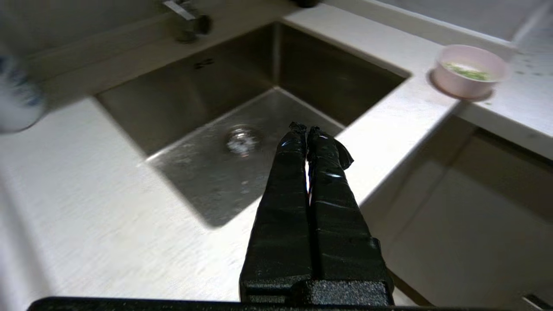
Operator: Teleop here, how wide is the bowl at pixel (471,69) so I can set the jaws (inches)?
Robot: Close to 4.4 inches.
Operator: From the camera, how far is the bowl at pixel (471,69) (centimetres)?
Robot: The bowl at pixel (471,69) sits about 53.6 centimetres away.
